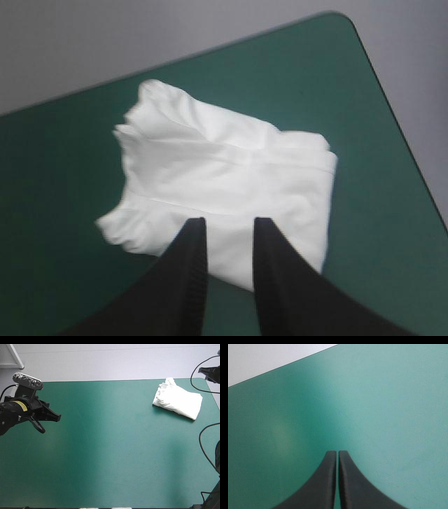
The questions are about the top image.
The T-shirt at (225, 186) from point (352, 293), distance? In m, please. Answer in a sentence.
distance from the T-shirt at (225, 186) to point (352, 293) is roughly 0.170 m
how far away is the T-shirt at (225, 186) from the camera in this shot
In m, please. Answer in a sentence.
The T-shirt at (225, 186) lies at roughly 0.384 m from the camera.
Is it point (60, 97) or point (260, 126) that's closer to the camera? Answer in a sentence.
Weighing point (60, 97) against point (260, 126) for camera distance, the nearer is point (260, 126).
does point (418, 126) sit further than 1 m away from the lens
No
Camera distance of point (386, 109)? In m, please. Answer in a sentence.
The distance from the camera to point (386, 109) comes out to 0.407 m.
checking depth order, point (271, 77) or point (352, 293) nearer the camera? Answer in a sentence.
Of the two, point (271, 77) and point (352, 293), the one nearest the camera is point (352, 293).
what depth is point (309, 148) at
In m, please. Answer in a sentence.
The z-distance from the camera to point (309, 148) is 0.388 m.
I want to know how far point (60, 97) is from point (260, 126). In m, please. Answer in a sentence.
The Euclidean distance from point (60, 97) to point (260, 126) measures 0.312 m.
